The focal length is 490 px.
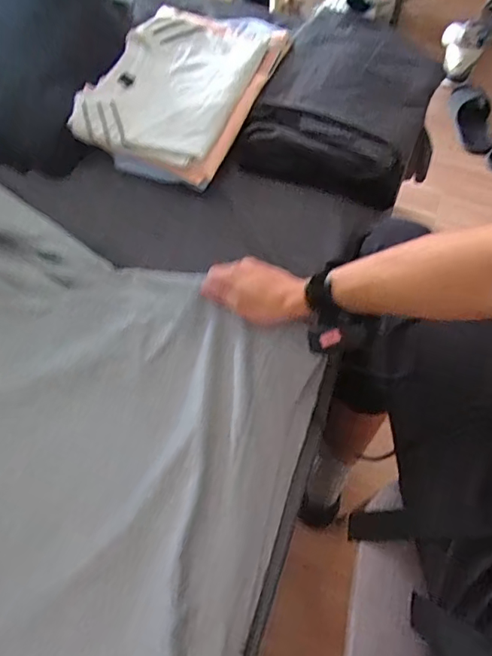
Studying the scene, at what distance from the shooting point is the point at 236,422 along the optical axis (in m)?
0.59

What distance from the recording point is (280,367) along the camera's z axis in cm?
59.4

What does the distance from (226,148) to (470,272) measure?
1.518 feet

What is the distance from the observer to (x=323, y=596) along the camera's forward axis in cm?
90.7

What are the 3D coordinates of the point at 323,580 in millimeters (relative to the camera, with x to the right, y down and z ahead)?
(142, 460, 916)

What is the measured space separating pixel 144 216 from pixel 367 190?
1.138ft

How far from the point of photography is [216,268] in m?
0.63

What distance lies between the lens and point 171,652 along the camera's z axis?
1.614ft

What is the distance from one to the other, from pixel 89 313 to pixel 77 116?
0.32 m

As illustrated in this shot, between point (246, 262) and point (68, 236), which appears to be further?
point (68, 236)

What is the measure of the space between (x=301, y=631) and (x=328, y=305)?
0.65m

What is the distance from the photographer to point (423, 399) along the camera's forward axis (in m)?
0.56

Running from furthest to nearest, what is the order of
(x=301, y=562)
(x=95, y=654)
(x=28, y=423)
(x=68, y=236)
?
(x=301, y=562) → (x=68, y=236) → (x=28, y=423) → (x=95, y=654)

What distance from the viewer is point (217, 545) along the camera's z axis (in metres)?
0.55

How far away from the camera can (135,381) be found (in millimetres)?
619

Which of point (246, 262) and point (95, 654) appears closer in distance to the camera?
point (95, 654)

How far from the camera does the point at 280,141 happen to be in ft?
2.47

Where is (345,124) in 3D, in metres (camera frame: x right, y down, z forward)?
(0.151, -0.308, 0.734)

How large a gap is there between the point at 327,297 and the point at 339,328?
0.04 m

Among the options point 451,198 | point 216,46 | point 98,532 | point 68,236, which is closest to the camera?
point 98,532

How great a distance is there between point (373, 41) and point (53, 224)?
2.007 ft

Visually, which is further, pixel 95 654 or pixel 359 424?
pixel 359 424

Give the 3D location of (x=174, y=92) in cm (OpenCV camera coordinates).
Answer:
(-11.7, -38.3, 79.3)
